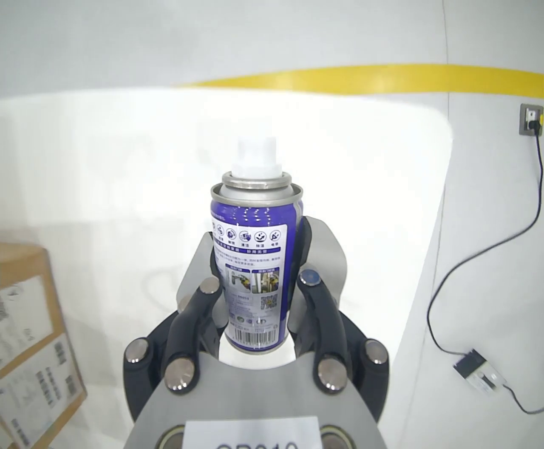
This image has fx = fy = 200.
| greater camera distance (the white nozzle at pixel <257, 159>, point <141, 227>) | point <141, 227> |
| greater camera distance (point <80, 203>, point <151, 426>) | point <80, 203> |
| greater camera distance (point <472, 157>, point <189, 320>) | point <472, 157> |
| greater camera distance (point <131, 136>, point <49, 240>) | point <49, 240> |
| point <189, 320> → point <80, 203> length | 210 millimeters |
| Euclidean distance the white nozzle at pixel <257, 159> to point <131, 136> | 161 millimeters |
| Distance (point <151, 426>, point <141, 227>) | 186 millimeters |
